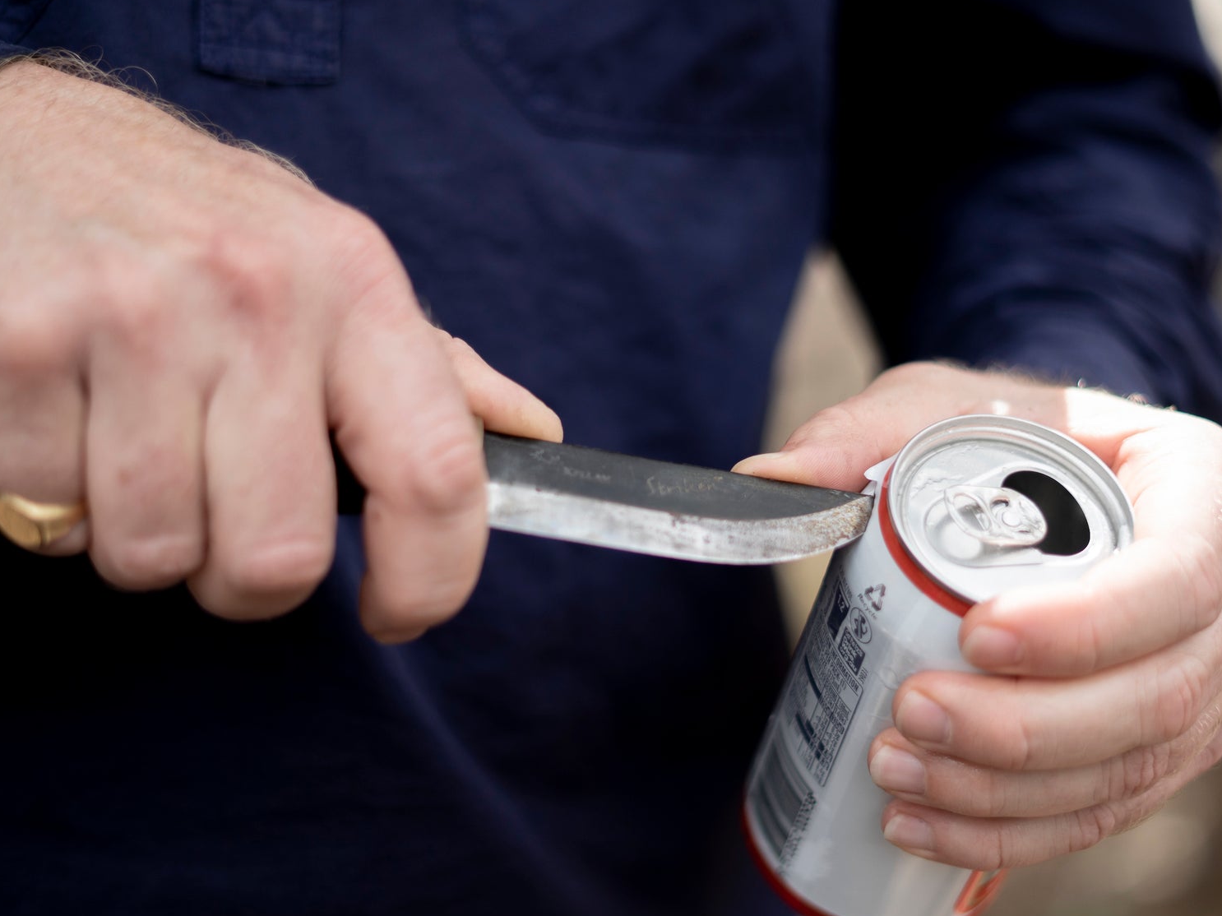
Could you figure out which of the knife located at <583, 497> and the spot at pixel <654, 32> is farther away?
the spot at pixel <654, 32>

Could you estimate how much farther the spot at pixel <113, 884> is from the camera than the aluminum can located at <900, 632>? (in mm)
40 millimeters

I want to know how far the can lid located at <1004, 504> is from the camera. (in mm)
275 millimeters

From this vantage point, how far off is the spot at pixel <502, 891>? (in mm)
341 millimeters

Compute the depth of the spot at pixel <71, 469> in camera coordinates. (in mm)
218 millimeters

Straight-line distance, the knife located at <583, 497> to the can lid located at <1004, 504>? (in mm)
94 millimeters

